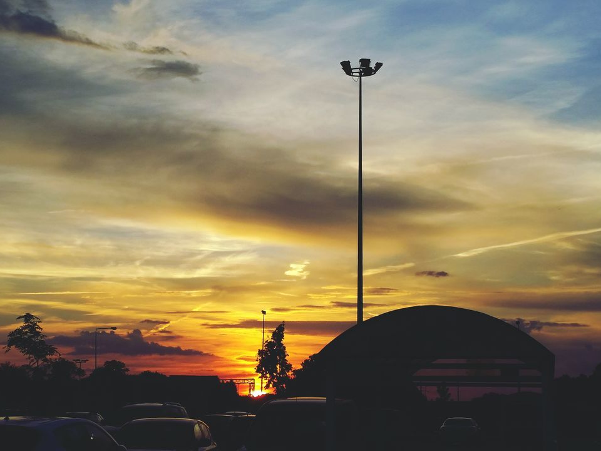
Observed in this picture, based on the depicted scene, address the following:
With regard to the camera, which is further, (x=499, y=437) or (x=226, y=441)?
(x=499, y=437)

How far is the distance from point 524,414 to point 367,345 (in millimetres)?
23820

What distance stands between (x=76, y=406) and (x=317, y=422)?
45.8 meters

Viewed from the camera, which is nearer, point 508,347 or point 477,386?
point 508,347

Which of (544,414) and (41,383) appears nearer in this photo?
(544,414)

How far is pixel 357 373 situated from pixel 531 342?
320 inches

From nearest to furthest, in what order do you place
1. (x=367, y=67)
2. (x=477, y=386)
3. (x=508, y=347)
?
1. (x=508, y=347)
2. (x=477, y=386)
3. (x=367, y=67)

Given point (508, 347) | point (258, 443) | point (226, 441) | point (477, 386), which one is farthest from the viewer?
point (226, 441)

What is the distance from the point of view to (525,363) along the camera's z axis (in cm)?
1877

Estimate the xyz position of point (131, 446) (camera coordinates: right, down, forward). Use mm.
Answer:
(-3432, 4486, 15203)

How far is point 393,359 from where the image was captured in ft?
67.0

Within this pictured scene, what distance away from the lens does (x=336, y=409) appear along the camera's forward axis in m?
15.6

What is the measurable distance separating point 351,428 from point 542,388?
504 cm

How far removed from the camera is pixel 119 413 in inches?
948

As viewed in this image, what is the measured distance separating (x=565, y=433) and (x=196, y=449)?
44502mm

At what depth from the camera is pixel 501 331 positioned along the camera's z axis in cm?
1767

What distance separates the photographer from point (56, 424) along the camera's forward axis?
1046 cm

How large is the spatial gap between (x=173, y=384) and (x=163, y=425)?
47.7 meters

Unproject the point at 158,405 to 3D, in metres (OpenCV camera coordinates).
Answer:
(-4.58, 5.81, 24.25)

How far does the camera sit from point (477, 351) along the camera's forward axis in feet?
58.7

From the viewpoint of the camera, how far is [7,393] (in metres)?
71.6

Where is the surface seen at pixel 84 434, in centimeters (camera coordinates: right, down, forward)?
(-323, 313, 1121)

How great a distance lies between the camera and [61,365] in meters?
70.4
